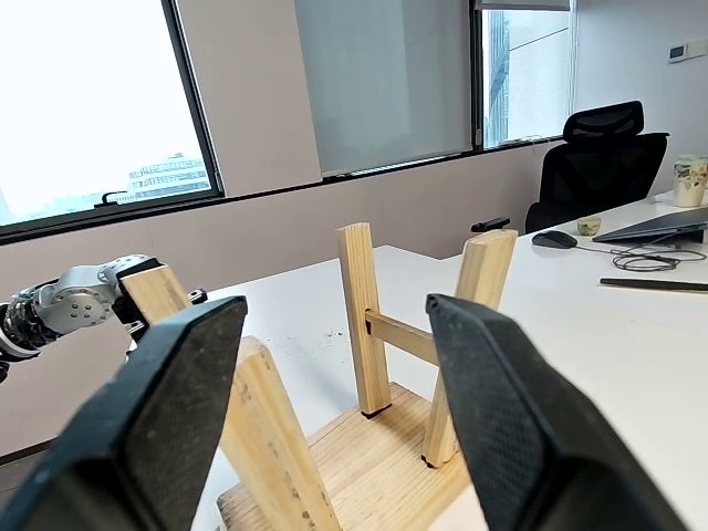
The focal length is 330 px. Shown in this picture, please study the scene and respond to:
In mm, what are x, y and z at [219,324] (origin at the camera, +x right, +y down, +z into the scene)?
(-32, 10, 83)

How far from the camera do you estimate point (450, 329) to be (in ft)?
0.286

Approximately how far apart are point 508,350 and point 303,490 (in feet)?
0.513

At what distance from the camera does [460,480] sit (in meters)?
0.277

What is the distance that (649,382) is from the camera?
0.378 m

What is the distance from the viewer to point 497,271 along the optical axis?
20.2 centimetres

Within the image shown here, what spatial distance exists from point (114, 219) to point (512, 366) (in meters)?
1.543

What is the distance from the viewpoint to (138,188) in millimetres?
1358

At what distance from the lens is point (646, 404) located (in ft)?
1.152

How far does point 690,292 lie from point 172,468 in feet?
2.466

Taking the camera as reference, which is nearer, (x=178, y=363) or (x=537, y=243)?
(x=178, y=363)

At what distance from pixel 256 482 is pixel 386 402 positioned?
0.713 feet

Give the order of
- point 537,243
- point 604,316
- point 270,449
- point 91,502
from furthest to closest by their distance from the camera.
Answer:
point 537,243 > point 604,316 > point 270,449 > point 91,502

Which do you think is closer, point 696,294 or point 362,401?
point 362,401

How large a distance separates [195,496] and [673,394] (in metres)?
0.480

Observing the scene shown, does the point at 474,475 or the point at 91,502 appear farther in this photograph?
the point at 474,475

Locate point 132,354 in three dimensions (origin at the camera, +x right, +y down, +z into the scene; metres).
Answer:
(-0.043, 0.014, 0.068)

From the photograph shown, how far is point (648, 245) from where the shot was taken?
0.731 m

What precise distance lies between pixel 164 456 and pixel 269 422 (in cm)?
9.8

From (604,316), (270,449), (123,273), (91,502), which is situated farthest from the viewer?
(604,316)

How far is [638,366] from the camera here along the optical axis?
1.330ft

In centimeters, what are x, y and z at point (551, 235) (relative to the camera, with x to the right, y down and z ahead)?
(50.7, -12.4, 84.1)

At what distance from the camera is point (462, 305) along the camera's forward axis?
0.087m
